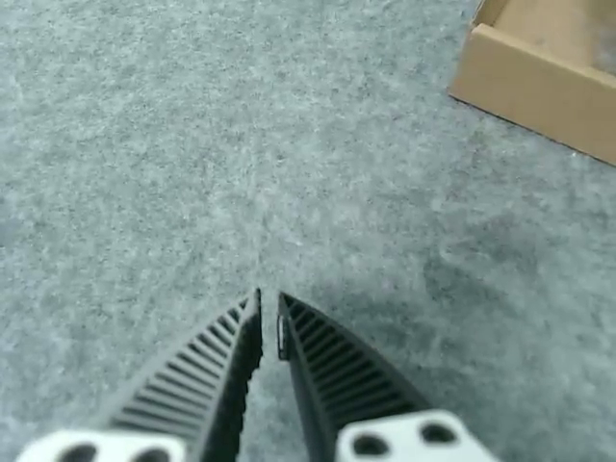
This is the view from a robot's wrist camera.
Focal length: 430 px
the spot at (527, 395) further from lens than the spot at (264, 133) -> no
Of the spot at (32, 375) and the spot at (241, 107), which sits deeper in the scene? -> The spot at (241, 107) is more distant.
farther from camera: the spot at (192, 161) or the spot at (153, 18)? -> The spot at (153, 18), by depth.
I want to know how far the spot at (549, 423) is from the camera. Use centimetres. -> The camera is 15.1 cm from the spot at (549, 423).
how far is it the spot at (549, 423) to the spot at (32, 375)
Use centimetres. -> Best guess: 19.1 cm.
